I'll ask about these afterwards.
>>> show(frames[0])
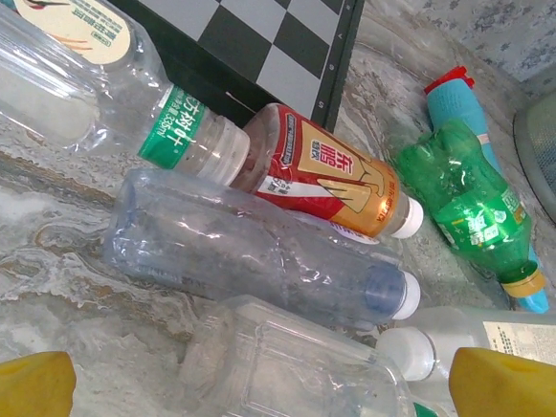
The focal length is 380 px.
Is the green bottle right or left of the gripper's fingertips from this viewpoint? right
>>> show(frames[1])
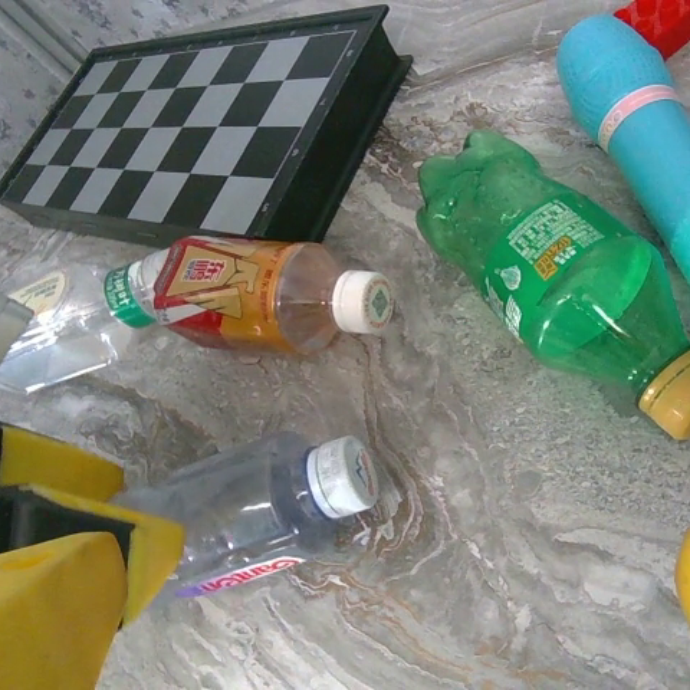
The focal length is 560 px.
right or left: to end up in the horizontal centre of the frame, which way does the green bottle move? left
